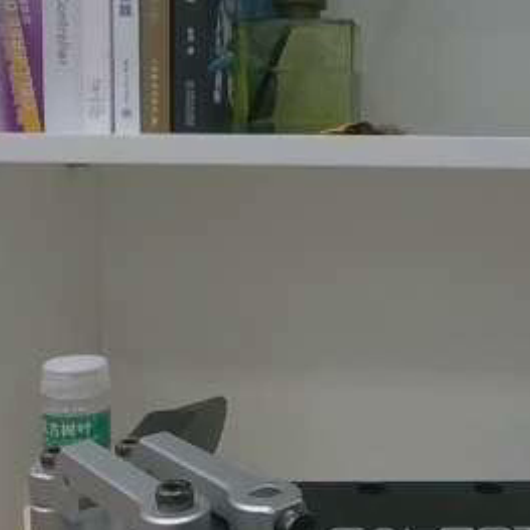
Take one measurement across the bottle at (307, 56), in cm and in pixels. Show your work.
Real size ≈ 8.8 cm
Edge pixels: (236, 56), (355, 56)
Size in pixels = 355 − 236 = 119 px
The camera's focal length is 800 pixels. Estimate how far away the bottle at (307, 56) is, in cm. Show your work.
Distance from the camera = focal length × real size ÷ size in pixels = 800 × 8.8 ÷ 119 = 59.2 cm
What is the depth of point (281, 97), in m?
0.583
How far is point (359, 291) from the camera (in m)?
0.714
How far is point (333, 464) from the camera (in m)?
0.727
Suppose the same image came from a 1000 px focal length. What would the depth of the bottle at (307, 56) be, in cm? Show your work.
Distance from the camera = focal length × real size ÷ size in pixels = 1000 × 8.8 ÷ 119 = 73.9 cm
